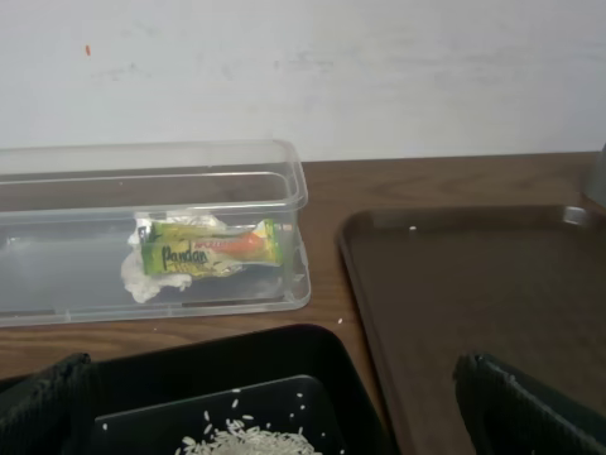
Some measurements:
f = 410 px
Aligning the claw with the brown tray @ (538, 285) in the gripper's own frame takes 0.239 m right and 0.137 m down.
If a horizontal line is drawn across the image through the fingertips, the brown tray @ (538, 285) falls above it.
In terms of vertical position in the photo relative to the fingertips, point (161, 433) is further down.
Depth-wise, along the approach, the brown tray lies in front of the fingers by 0.240 m.
